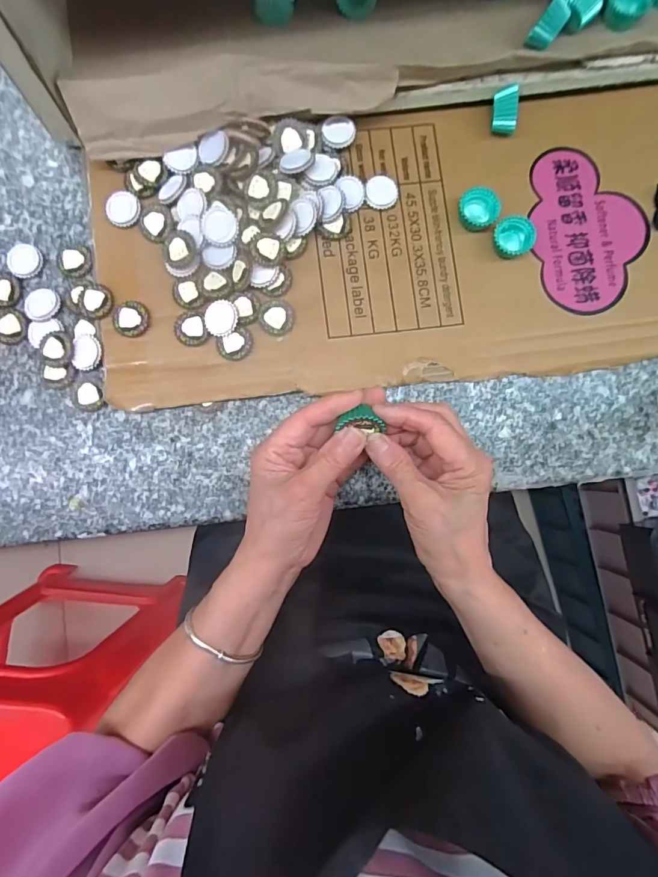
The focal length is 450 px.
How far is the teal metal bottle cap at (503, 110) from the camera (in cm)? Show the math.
Opposite edges: (507, 86), (503, 136)
Physical size: about 4.1 cm
Apparent size = sqrt((507 - 503)^2 + (136 - 86)^2) = 50 px
Distance = focal length * physical size / apparent size = 450 * 4.1 / 50 = 36.9 cm
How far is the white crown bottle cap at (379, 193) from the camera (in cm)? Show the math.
Opposite edges: (381, 175), (381, 210)
Physical size: about 2.9 cm
Apparent size = 210 - 175 = 35 px
Distance = focal length * physical size / apparent size = 450 * 2.9 / 35 = 37.3 cm
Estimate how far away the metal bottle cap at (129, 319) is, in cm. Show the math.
Opposite edges: (112, 319), (150, 319)
Physical size: about 2.9 cm
Apparent size = 150 - 112 = 38 px
Distance = focal length * physical size / apparent size = 450 * 2.9 / 38 = 34.3 cm
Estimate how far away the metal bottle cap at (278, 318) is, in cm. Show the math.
Opposite edges: (276, 300), (276, 336)
Physical size: about 2.9 cm
Apparent size = 336 - 300 = 36 px
Distance = focal length * physical size / apparent size = 450 * 2.9 / 36 = 36.2 cm
